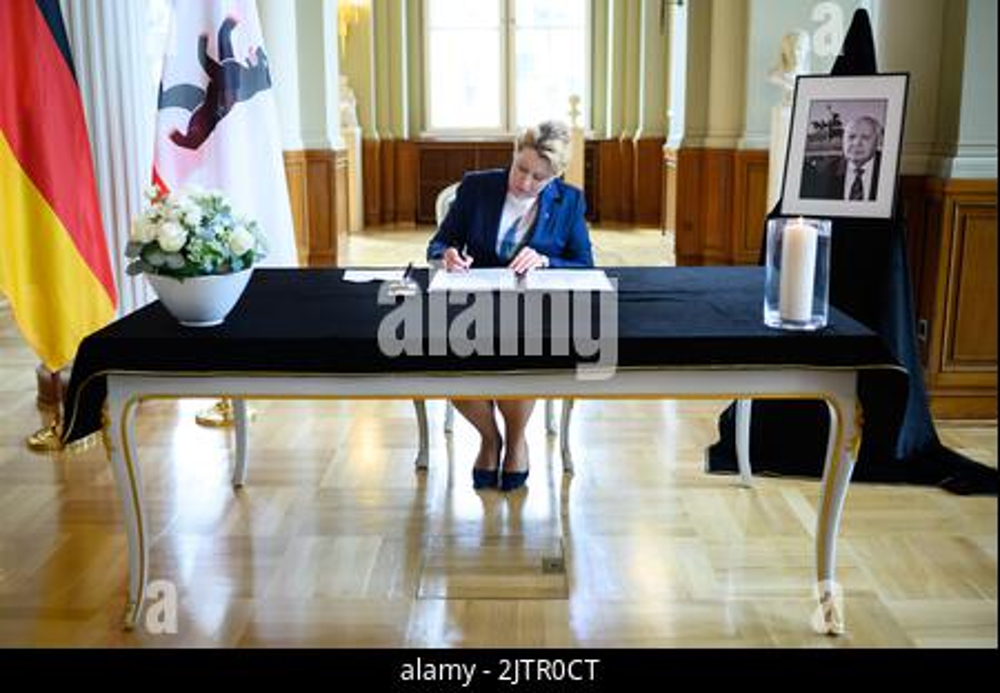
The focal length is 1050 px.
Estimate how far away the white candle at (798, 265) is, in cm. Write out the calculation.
Opposite edges: (801, 218), (794, 323)
Physical size ≈ 25.0 cm
Apparent size = sqrt((801 - 794)^2 + (323 - 218)^2) = 105 px
Depth = focal length * physical size / apparent size = 1050 * 25.0 / 105 = 250.0 cm
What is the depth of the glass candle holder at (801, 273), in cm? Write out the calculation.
Opposite edges: (799, 216), (795, 330)
Physical size ≈ 27.3 cm
Apparent size = sqrt((799 - 795)^2 + (330 - 216)^2) = 114 px
Depth = focal length * physical size / apparent size = 1050 * 27.3 / 114 = 251.4 cm
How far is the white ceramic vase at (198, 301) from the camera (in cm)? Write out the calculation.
Opposite edges: (146, 277), (252, 271)
Physical size ≈ 25.2 cm
Apparent size = sqrt((252 - 146)^2 + (277 - 271)^2) = 106 px
Depth = focal length * physical size / apparent size = 1050 * 25.2 / 106 = 249.6 cm
